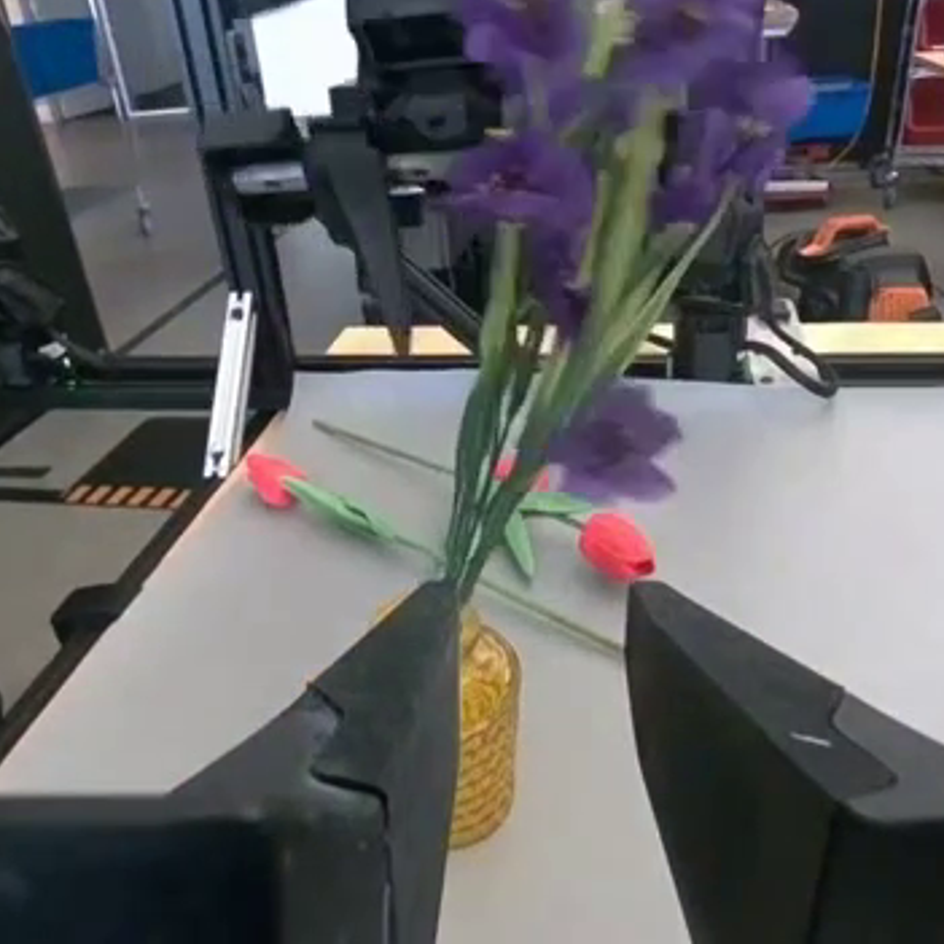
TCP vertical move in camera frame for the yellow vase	Down
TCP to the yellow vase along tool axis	19.6 cm
